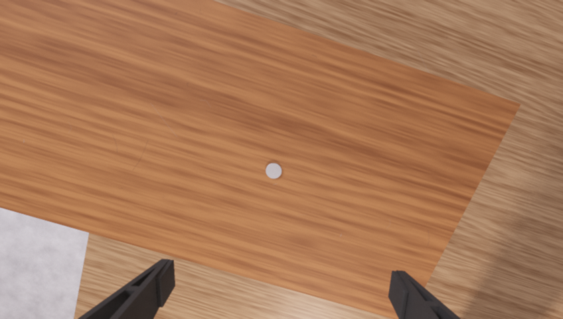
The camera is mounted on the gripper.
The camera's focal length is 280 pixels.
Is the coin near (273, 171) at less than 60 centimetres from the camera? Return a boolean.

true

Report the depth value at the spot at pixel (559, 12).

Depth: 27.8 centimetres.

Check whether the distance from the camera to the spot at pixel (546, 94) is below 47 centimetres. Return a boolean.

true

